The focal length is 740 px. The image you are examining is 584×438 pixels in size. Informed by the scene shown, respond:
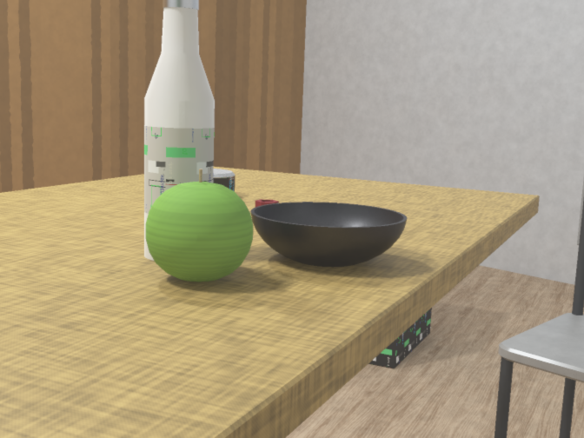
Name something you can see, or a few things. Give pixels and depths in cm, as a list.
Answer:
- bottle (177, 109): 61.4 cm
- bowl (325, 238): 59.9 cm

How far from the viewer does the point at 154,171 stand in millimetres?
628

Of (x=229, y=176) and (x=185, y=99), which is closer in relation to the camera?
(x=185, y=99)

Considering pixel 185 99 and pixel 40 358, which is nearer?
pixel 40 358

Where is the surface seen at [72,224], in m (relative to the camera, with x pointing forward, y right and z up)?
(0.793, -0.235, -0.006)

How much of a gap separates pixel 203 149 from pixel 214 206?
10.2cm

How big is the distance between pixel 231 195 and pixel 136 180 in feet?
2.182

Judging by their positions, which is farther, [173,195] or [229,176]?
[229,176]

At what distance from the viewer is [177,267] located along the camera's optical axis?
548 mm

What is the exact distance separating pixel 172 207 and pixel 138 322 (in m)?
0.105

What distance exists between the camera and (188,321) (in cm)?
47.5

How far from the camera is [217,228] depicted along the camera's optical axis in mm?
540

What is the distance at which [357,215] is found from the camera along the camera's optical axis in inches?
28.39

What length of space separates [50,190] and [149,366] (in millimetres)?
704

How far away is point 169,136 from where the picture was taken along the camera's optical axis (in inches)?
24.32

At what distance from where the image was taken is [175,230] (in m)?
0.538

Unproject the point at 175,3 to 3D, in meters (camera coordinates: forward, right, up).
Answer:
(0.614, -0.097, 0.179)

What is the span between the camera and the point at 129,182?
116.7 cm
